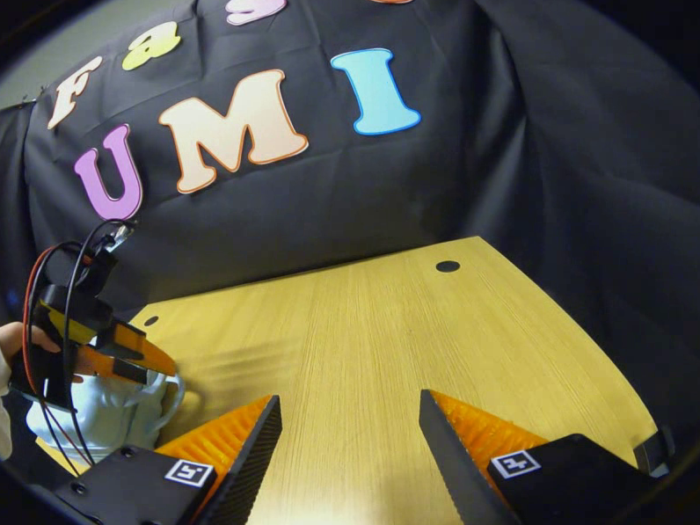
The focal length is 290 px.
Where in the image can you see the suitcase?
(113, 413)

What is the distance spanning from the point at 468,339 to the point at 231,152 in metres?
0.71

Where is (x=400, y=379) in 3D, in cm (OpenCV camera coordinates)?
(7.1, 18.3, 35.8)

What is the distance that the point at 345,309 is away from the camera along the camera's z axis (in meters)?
0.57

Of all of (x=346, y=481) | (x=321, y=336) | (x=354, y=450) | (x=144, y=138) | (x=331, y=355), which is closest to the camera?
(x=346, y=481)

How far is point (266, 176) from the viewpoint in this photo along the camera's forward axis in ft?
2.21

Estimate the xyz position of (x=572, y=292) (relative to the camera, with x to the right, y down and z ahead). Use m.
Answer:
(0.669, 0.086, 0.651)

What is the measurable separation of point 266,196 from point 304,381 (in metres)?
0.52

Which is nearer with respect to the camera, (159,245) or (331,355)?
(331,355)

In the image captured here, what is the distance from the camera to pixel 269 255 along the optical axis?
76.2 centimetres

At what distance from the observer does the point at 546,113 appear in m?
0.52

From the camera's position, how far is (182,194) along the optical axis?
2.184 feet

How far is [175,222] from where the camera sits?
0.69 meters

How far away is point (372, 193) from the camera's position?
0.70 meters

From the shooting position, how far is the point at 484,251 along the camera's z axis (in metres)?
0.65

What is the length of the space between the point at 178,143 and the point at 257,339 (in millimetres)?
628

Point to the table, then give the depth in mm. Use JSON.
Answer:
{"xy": [397, 352], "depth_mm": 412}

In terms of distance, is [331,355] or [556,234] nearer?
[331,355]

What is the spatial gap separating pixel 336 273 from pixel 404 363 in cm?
39.7
